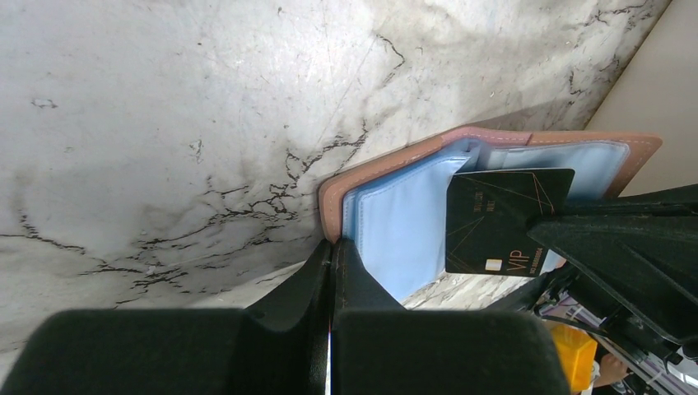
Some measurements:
<question>Quick one: depth of the black credit card at (502, 218) (centimetres)? Just the number.</question>
<answer>18.0</answer>
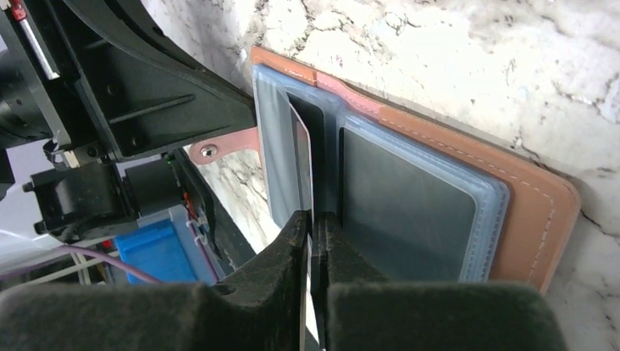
<question>Quick one: depth of the point at (541, 250) (centimetres)? Just the number.</question>
<answer>8.0</answer>
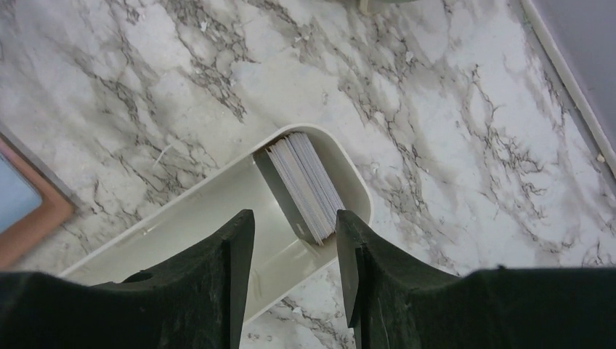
<question>Quick one: depth of the credit cards at (305, 185) (centimetres)? Just the number.</question>
<answer>24.5</answer>
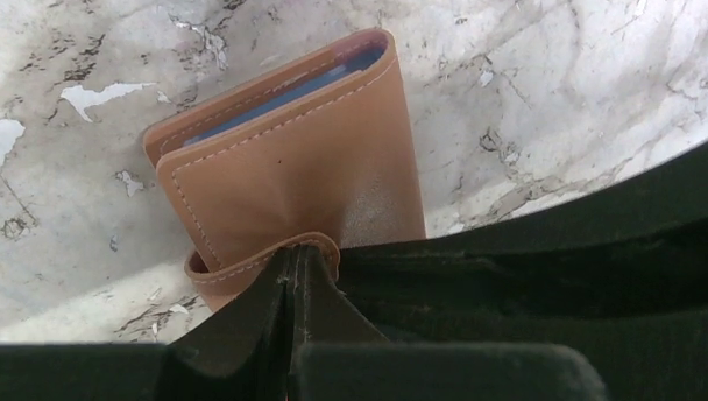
<question>Quick one: depth of the point at (594, 97) (centimetres)? Just the number.</question>
<answer>22.8</answer>
